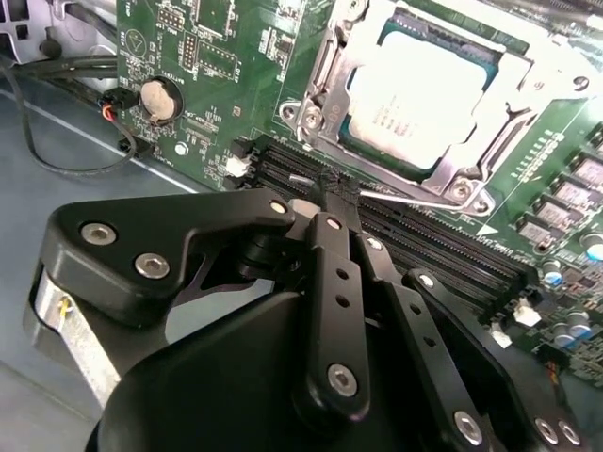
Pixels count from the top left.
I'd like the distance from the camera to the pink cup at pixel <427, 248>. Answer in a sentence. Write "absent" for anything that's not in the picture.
absent
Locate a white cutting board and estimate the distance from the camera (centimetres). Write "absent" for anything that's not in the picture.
absent
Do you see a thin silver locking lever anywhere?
yes
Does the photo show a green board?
yes
